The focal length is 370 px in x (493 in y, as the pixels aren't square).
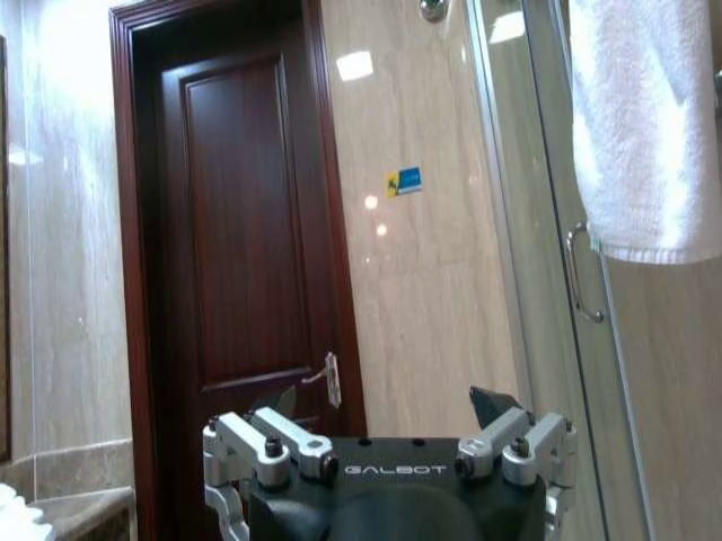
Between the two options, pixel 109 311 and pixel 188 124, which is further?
pixel 188 124

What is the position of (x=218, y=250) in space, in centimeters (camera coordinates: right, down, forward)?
(-57.8, -7.6, 143.7)

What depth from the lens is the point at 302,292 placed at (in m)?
1.391

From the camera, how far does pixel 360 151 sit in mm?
1323

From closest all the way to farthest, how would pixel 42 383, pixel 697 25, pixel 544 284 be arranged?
pixel 697 25, pixel 544 284, pixel 42 383

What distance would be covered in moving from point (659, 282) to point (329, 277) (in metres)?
1.080

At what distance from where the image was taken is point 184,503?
53.66 inches

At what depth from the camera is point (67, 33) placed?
1467 mm

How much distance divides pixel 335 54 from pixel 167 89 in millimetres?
734

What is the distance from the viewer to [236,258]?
4.687ft

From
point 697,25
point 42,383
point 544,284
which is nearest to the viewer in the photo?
point 697,25

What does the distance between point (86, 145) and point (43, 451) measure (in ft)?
2.839

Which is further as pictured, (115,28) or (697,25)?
(115,28)

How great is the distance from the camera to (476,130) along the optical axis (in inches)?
50.61

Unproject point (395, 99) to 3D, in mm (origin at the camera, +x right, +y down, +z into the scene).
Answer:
(109, -480, 1325)

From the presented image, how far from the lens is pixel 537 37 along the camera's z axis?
2.750ft

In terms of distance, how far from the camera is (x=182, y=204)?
1.467 metres

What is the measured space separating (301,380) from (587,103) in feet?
3.563

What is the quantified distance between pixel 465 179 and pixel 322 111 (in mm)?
545

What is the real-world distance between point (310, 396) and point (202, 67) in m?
1.107

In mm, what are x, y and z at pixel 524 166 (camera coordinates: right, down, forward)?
(533, -278, 1226)

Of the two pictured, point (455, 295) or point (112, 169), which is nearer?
point (455, 295)

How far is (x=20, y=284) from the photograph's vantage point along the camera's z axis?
4.465ft
